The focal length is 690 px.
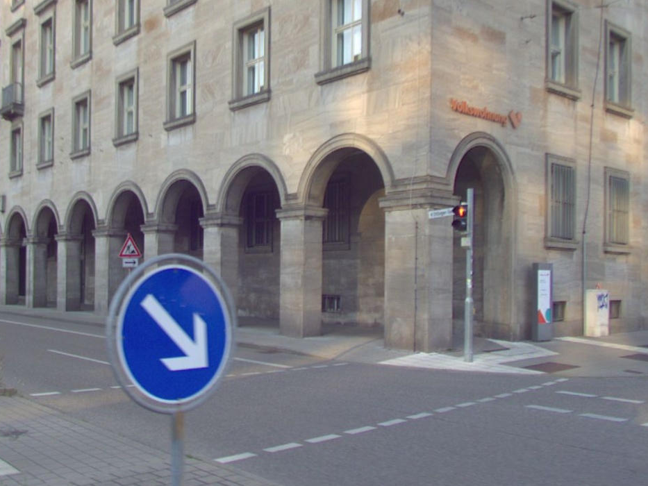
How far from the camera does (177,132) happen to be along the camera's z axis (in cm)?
2281

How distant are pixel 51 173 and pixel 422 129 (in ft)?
65.5

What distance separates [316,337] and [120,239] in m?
11.4

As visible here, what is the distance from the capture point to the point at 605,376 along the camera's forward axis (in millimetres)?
13384

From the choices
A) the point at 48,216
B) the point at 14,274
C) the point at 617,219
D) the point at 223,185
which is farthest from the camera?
the point at 14,274

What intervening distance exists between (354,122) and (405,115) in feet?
4.83

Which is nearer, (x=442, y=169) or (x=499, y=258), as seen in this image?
(x=442, y=169)

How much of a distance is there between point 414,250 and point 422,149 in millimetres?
2172

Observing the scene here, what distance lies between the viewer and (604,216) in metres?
21.8

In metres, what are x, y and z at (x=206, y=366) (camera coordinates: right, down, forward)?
(-2.16, 2.22, 12.51)

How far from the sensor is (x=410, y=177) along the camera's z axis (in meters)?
16.2

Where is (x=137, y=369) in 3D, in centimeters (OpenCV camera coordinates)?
(-320, 211, 1149)

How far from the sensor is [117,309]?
1025 inches

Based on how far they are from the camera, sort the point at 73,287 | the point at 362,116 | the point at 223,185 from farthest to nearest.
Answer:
the point at 73,287, the point at 223,185, the point at 362,116

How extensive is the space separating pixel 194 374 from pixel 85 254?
83.9ft

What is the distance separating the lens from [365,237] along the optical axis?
21.6 meters

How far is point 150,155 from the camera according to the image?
23944 mm

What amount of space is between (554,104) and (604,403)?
454 inches

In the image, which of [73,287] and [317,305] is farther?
[73,287]

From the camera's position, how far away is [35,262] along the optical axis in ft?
102

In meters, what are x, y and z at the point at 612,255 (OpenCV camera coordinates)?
(8.33, 0.38, 22.12)

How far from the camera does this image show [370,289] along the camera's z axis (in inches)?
839

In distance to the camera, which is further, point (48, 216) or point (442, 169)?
point (48, 216)
